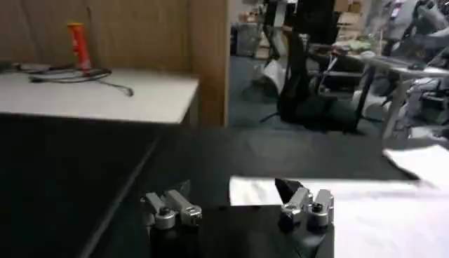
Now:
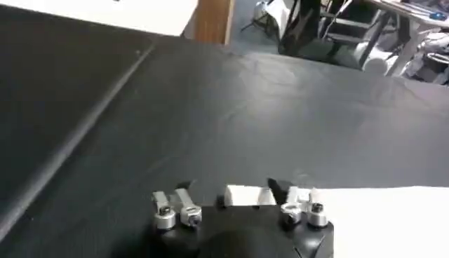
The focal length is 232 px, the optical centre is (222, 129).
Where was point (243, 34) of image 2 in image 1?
[244, 95]
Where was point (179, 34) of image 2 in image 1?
[181, 121]
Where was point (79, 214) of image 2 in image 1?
out of view
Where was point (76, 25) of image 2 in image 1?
[98, 127]
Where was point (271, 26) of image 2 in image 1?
[269, 85]
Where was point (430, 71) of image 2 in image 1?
[430, 109]
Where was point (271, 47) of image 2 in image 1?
[271, 104]
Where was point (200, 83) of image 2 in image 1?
[198, 170]
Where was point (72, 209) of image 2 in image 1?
out of view
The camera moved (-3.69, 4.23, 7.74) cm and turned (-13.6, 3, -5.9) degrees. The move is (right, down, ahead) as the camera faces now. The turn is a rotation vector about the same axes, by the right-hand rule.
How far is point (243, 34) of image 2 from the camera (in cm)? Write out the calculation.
In image 1: (244, 95)
Lens distortion: small
Corrected for the turn = (244, 95) rotated by (13.6, -3, 5.9) degrees = (239, 38)
Parallax in x = 239 − 243 = -4 px, too small to triangulate
Estimated depth ≈ 308.1 cm
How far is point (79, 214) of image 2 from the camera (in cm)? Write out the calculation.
In image 1: out of view, so can't triangulate
Estimated depth ≈ 19.9 cm
